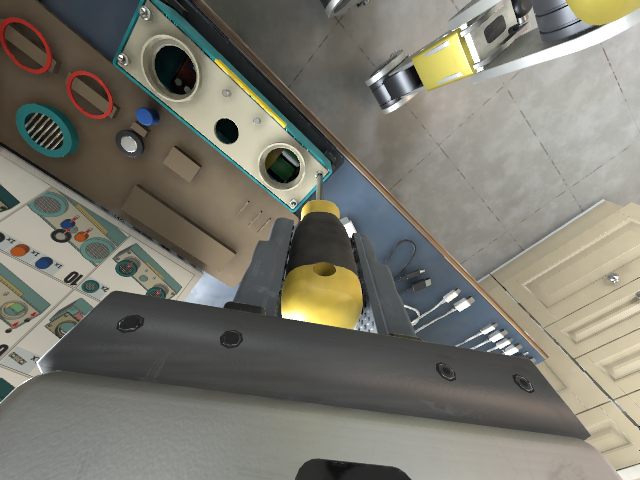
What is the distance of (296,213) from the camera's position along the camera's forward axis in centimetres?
35.8

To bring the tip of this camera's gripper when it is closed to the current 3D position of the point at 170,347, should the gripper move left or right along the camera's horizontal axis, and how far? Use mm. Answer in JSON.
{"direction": "left", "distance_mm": 30}

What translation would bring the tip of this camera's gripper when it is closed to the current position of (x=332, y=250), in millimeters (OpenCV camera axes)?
(5, 4, -41)

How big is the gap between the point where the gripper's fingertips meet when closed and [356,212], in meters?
0.214

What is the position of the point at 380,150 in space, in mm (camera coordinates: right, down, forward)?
(266, -394, 1144)

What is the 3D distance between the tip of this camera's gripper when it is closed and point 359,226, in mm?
223

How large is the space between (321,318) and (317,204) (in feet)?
0.294

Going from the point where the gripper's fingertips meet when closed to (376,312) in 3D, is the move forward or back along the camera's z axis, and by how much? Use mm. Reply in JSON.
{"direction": "back", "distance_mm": 58}

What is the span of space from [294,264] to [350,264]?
0.023 metres

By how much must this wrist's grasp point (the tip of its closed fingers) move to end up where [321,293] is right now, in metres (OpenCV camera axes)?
(0.000, 0.018, -0.062)

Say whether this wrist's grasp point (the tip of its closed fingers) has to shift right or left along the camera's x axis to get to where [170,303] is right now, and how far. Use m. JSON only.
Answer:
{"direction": "left", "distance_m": 0.035}

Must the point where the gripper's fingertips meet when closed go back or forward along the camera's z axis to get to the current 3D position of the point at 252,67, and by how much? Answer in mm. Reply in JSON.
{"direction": "forward", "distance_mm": 121}

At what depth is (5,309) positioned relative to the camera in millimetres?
272

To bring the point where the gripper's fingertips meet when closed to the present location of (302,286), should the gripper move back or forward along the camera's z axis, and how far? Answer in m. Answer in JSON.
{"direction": "back", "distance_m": 0.060}

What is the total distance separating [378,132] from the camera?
1.108 metres

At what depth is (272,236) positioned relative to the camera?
0.125 m

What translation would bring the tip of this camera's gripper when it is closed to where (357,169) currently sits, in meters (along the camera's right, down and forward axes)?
(0.048, -0.090, 0.178)

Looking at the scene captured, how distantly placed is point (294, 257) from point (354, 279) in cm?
2.8

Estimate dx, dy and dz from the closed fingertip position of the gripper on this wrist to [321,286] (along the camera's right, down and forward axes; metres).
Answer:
(0.000, 0.016, -0.061)

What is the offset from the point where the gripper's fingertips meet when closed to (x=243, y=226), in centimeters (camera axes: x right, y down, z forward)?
(-10.6, -1.9, 20.9)
